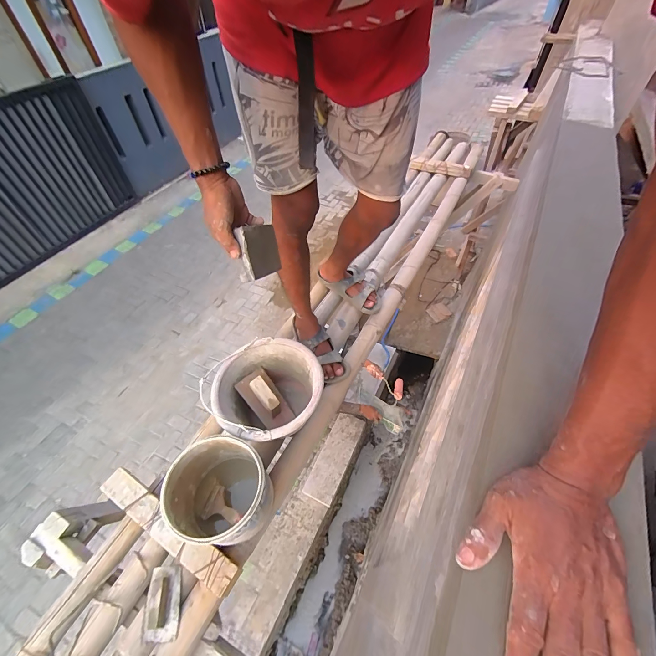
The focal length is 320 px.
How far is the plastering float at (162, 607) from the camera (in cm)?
62.3
